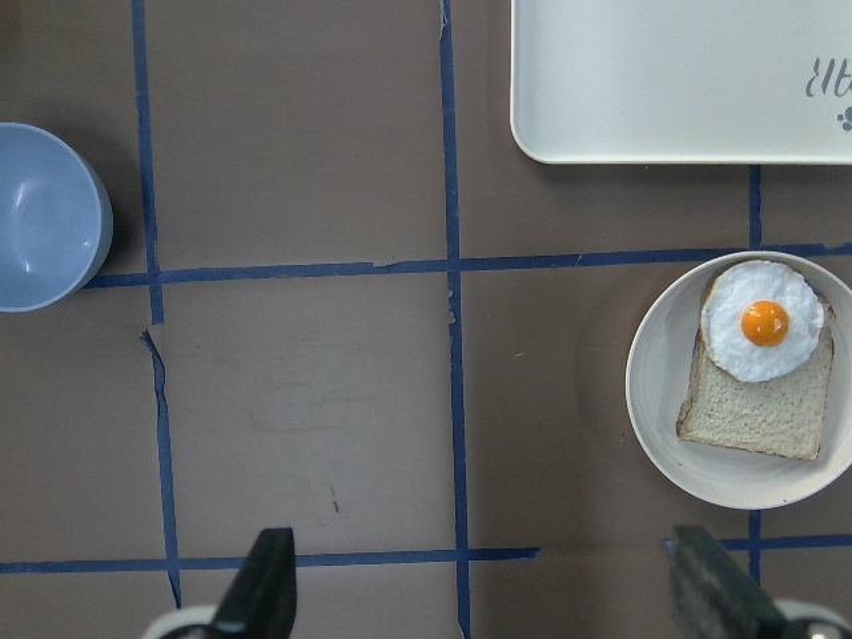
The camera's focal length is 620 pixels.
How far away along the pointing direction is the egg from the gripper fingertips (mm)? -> 303
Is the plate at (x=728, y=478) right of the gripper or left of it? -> right
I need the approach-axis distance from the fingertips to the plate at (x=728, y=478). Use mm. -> 322
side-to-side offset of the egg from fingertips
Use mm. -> 236 right
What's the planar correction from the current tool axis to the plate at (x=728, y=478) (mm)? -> 226 right and 103 down
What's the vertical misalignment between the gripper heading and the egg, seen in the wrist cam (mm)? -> 33 up
